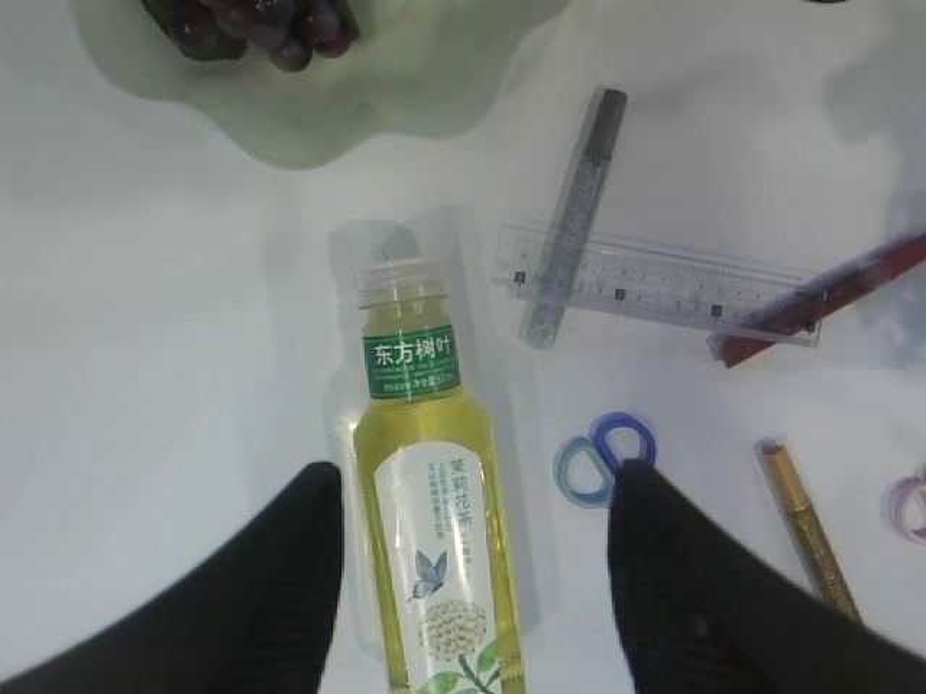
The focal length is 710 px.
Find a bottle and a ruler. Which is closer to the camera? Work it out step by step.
Bottle: at (423, 437), depth ≈ 28.9 cm
Ruler: at (673, 285), depth ≈ 36.0 cm
Depths: 28.9 < 36.0
Closer to the camera: bottle
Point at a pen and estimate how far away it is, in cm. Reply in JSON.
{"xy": [815, 548], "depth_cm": 36.7}
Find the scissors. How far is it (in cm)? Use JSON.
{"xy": [596, 447], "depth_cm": 35.7}
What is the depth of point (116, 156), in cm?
32.4
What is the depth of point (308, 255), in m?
0.34
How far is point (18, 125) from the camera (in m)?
0.32
